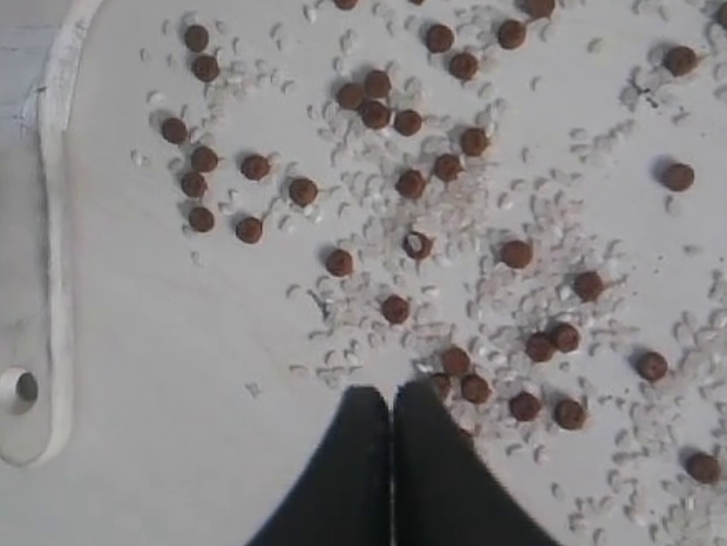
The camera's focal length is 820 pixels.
<question>Is the gap between the camera and the spot at (x=455, y=399) smaller than 10 cm?</question>
<answer>no</answer>
<question>Estimate the distance between the camera and the spot at (x=671, y=155). I need it in centimetres.</question>
<answer>21.2</answer>
<question>Less than 10 cm between the lens and the spot at (x=659, y=276)?</question>
<answer>no</answer>
<question>How far does the spot at (x=344, y=131) lie from the point of view of this shot (centimetres)?</question>
<answer>23.2</answer>
<question>Looking at this photo, what's the depth of the spot at (x=190, y=87) (centimetres)?</question>
<answer>24.1</answer>
<question>Report the depth value at the spot at (x=565, y=520). I need it in centimetres.</question>
<answer>22.4</answer>
